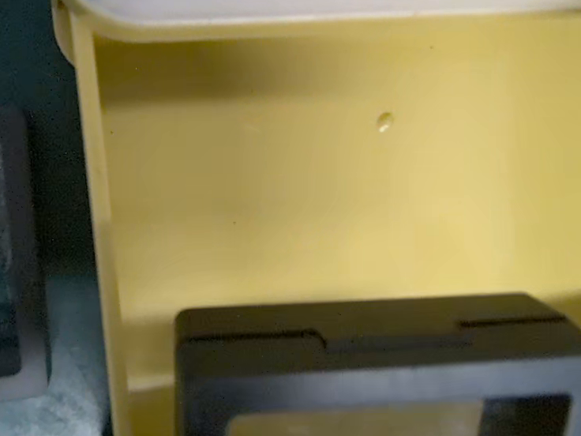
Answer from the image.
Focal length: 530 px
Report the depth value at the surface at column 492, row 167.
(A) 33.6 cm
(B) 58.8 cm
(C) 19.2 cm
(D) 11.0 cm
C
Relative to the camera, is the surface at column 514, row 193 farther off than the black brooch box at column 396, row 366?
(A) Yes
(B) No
A
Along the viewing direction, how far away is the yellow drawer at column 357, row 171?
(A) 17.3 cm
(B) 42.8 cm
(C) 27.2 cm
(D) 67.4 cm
A
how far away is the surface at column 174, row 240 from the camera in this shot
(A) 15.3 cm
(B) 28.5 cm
A
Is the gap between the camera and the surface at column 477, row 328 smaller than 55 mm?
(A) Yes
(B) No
B
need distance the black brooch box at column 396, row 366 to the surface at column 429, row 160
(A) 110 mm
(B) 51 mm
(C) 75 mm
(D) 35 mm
A
